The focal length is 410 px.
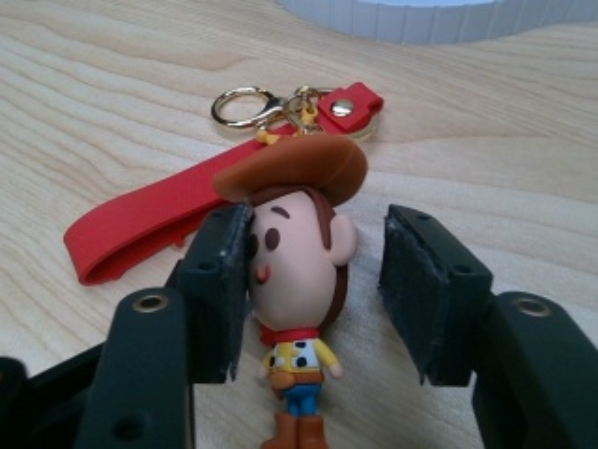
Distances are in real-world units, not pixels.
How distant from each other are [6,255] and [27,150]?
4.6 cm

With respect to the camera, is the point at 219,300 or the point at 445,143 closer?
the point at 219,300

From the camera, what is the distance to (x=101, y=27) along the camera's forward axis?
188 mm

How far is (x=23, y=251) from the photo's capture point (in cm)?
12.7

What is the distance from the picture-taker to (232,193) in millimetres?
94

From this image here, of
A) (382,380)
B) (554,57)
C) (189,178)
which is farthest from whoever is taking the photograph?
(554,57)

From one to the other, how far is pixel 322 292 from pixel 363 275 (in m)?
0.03

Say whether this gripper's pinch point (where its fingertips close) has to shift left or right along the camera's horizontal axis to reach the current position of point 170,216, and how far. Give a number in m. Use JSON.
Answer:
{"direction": "left", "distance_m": 0.042}

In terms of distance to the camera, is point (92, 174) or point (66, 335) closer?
point (66, 335)

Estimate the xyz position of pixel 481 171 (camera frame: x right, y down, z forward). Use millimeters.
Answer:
(56, -16, 127)

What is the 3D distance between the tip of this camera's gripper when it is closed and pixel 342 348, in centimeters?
2.6

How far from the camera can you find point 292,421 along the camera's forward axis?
0.08 m

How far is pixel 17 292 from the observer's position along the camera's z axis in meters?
0.12

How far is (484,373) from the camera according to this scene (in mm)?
69

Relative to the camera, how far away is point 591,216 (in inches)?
4.56

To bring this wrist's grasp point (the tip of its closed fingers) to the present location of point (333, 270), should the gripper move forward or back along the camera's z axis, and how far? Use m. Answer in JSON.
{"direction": "back", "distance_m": 0.026}

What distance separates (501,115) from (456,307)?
93mm

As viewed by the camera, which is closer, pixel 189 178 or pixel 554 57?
pixel 189 178

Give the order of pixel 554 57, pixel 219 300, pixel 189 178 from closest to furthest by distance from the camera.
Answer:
1. pixel 219 300
2. pixel 189 178
3. pixel 554 57

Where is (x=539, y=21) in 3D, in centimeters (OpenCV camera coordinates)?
(9.0, -7.6, 15.4)

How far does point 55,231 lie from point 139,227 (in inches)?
1.50

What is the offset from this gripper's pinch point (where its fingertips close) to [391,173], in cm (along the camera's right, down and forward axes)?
(2.5, -2.5, 1.6)

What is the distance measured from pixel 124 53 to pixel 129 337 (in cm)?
15.7

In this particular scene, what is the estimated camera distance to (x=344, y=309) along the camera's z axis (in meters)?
0.11

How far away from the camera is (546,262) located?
0.361 ft

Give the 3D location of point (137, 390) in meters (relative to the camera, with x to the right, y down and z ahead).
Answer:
(-0.021, 0.021, 0.050)

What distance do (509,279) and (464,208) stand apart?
2.4 cm
